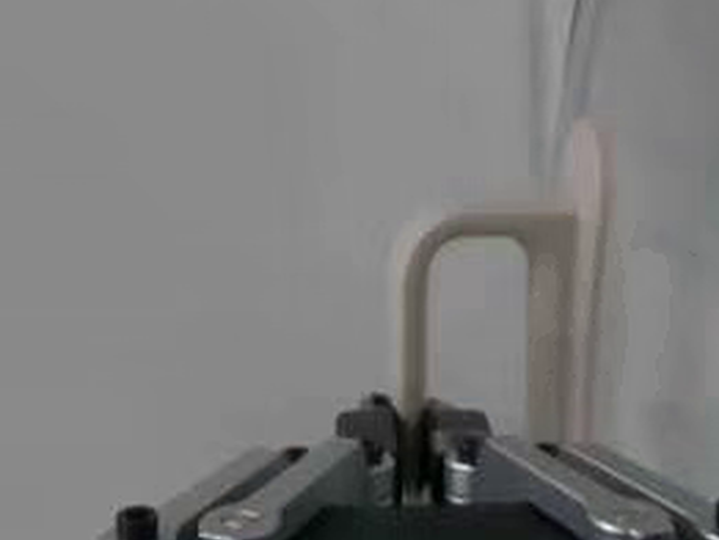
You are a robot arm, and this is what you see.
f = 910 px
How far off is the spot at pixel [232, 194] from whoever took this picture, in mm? 548 mm
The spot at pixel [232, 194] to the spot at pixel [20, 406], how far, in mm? 191 mm
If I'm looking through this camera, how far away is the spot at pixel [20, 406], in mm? 574 mm
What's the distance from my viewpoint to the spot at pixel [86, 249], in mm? 551 mm
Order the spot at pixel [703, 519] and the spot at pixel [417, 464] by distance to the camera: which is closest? the spot at pixel [703, 519]
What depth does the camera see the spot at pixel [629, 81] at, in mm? 385 mm
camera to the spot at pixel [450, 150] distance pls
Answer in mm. 548 mm
